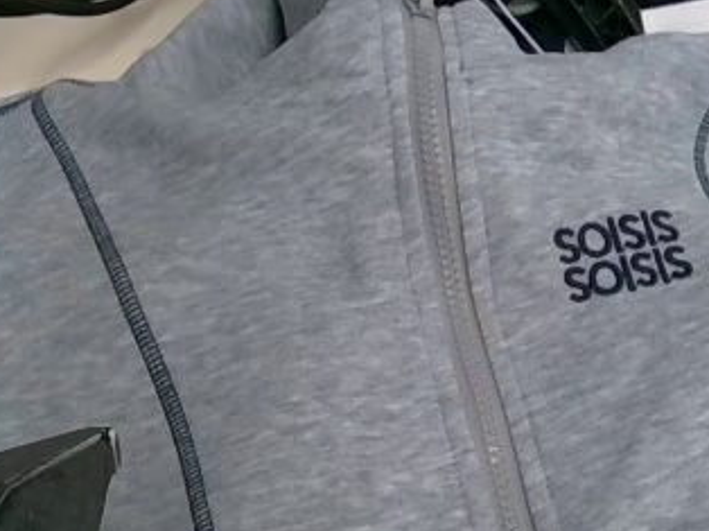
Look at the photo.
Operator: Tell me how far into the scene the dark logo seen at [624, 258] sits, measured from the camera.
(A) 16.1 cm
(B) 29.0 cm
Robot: (B)
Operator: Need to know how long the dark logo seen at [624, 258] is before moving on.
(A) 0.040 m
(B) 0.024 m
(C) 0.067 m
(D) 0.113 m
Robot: (A)
